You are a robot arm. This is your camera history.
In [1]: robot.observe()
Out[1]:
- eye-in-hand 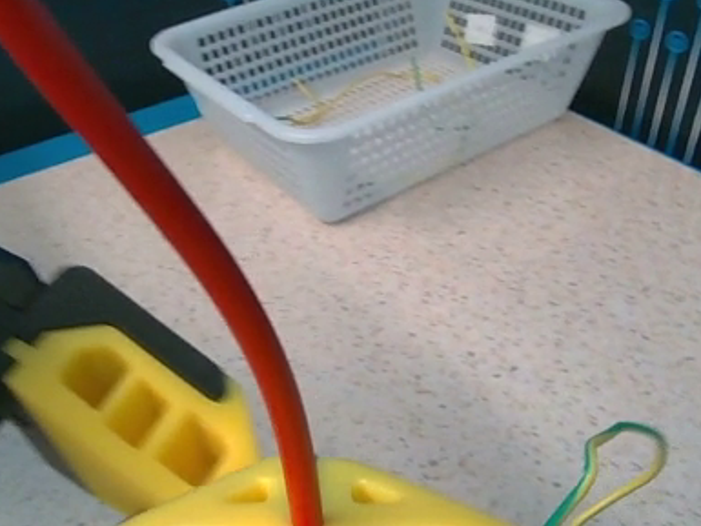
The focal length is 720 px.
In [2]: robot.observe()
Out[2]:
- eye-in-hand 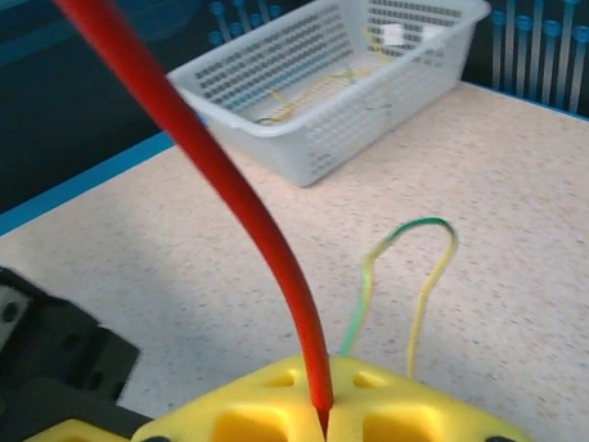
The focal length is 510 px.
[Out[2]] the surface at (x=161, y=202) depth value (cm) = 62
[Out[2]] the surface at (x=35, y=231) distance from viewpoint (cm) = 63
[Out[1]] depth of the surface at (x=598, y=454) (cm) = 39
